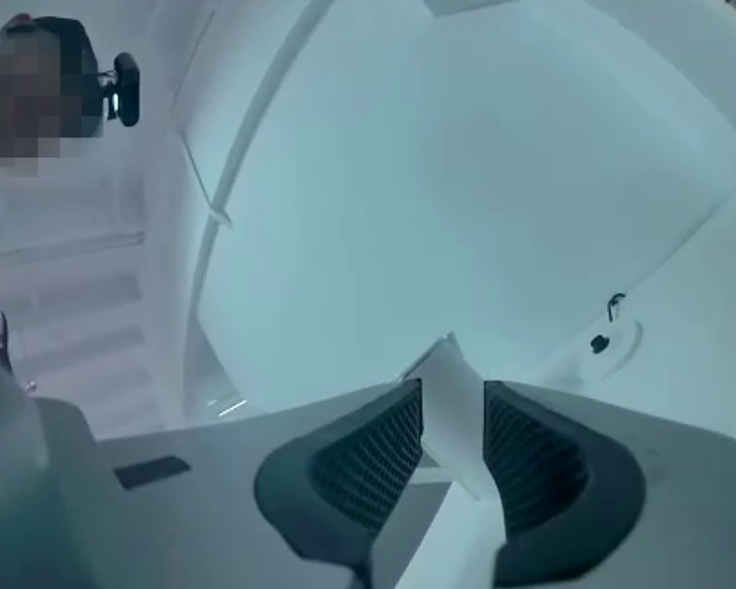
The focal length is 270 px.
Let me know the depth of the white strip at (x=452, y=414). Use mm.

369 millimetres

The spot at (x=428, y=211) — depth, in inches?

26.6 inches

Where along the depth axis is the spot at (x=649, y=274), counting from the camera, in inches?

15.1 inches

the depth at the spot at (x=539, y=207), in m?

0.503 metres

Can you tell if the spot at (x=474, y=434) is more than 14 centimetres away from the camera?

Yes

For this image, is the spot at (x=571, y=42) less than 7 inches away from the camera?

No

